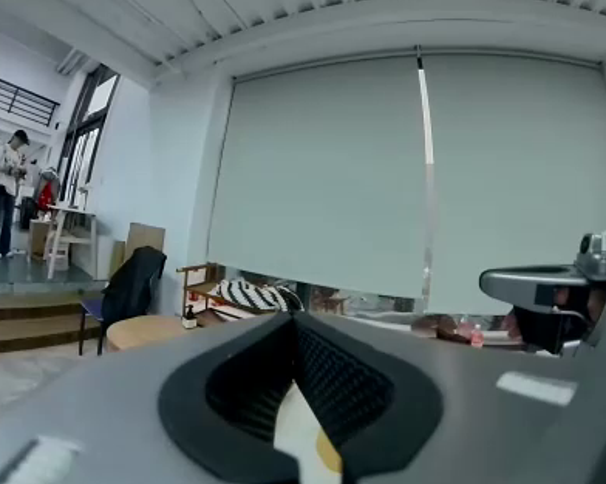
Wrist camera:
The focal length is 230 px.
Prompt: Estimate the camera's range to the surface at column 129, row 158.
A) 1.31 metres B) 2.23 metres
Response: B)

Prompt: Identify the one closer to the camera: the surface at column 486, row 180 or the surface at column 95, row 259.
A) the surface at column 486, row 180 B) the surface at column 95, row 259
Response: A)

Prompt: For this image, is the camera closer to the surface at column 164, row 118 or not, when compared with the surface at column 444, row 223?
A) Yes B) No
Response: B)

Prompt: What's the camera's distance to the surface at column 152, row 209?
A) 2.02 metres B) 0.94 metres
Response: A)

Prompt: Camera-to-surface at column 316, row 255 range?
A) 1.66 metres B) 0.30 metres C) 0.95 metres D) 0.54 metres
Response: A)

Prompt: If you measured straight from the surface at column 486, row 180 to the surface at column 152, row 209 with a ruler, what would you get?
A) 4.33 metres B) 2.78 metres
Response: B)

